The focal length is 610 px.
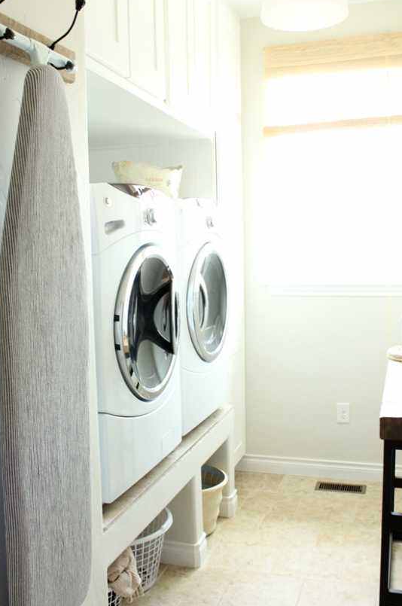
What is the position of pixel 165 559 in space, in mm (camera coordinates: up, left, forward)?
(-1050, 143, 2457)

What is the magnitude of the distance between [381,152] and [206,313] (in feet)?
4.54

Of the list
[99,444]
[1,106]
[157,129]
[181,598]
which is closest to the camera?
[1,106]

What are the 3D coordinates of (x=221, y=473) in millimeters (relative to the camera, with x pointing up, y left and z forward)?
(-807, -98, 2851)

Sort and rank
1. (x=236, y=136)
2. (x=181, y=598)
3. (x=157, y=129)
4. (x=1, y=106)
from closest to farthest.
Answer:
(x=1, y=106)
(x=181, y=598)
(x=157, y=129)
(x=236, y=136)

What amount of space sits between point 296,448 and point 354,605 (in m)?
1.34

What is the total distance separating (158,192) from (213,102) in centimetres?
98

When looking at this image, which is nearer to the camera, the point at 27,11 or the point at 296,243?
the point at 27,11

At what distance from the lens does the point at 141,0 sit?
2.02 m

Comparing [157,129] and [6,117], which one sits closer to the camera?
[6,117]

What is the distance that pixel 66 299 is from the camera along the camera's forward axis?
1285 millimetres

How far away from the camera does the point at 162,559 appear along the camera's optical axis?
247 cm

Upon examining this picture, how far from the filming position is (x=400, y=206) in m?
3.20

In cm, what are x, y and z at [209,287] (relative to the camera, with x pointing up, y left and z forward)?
(6, -4, 264)

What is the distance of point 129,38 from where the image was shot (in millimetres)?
1934

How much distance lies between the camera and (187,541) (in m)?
2.42

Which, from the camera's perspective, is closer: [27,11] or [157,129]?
[27,11]

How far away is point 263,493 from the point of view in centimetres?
317

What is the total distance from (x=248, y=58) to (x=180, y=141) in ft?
2.67

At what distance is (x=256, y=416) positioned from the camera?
138 inches

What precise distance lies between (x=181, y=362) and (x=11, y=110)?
4.16 ft

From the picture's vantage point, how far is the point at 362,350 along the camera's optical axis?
3309 millimetres

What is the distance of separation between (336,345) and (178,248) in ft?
4.58
